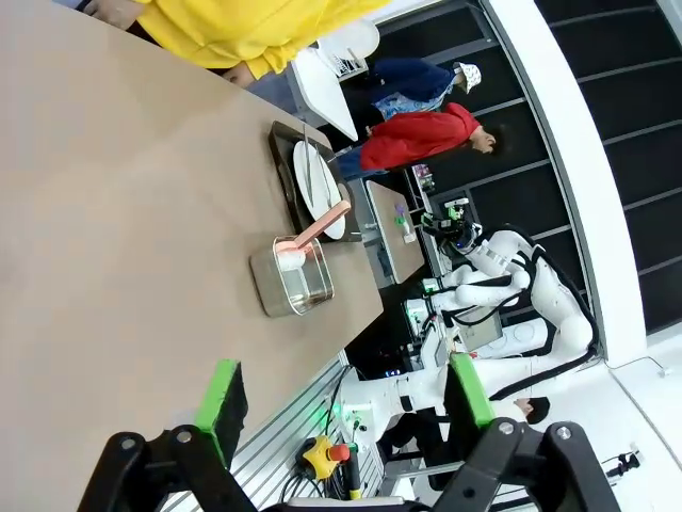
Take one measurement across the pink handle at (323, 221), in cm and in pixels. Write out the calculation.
True span ~ 11.1 cm
Opposite edges: (296, 244), (348, 202)
Apparent span = sqrt((348 - 296)**2 + (244 - 202)**2) = 67 px
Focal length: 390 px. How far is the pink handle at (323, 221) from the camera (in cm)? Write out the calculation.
Depth = focal length * true span / apparent span = 390 * 11.1 / 67 = 64.6 cm
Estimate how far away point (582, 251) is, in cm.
382.3
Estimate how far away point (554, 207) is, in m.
3.923
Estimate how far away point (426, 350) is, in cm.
215.6
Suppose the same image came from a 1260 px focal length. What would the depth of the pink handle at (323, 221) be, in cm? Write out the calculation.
Depth = focal length * true span / apparent span = 1260 * 11.1 / 67 = 208.7 cm
